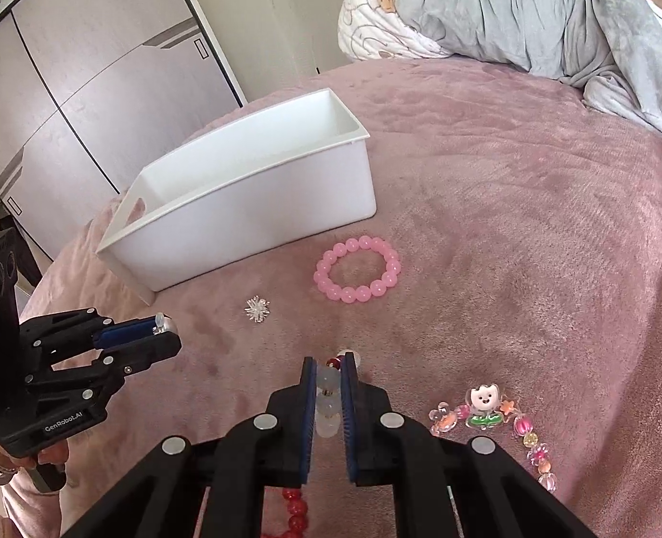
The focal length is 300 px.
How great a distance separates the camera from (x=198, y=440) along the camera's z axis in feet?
0.580

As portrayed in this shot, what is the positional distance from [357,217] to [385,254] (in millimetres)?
66

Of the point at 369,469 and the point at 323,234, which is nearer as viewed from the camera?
the point at 369,469

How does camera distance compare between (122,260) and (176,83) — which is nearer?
(122,260)

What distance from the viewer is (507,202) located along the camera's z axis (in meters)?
0.234

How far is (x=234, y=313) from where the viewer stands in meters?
0.248

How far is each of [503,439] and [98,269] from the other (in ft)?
1.902

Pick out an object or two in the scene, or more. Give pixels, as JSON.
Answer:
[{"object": "white bead bracelet", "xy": [329, 404]}, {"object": "colourful charm bracelet", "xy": [498, 418]}]

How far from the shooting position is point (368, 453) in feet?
0.213

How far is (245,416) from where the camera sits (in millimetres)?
181

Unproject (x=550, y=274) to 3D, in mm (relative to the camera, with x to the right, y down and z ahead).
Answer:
(155, 1, 167)

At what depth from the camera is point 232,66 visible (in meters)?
1.832

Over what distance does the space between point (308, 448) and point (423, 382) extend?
106mm

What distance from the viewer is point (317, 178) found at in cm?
25.0

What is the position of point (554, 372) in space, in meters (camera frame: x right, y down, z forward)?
(0.128, 0.056, 0.125)

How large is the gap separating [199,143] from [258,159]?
0.087 meters

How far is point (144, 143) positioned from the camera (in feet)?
4.445

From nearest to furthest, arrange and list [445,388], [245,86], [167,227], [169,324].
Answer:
[445,388] < [169,324] < [167,227] < [245,86]
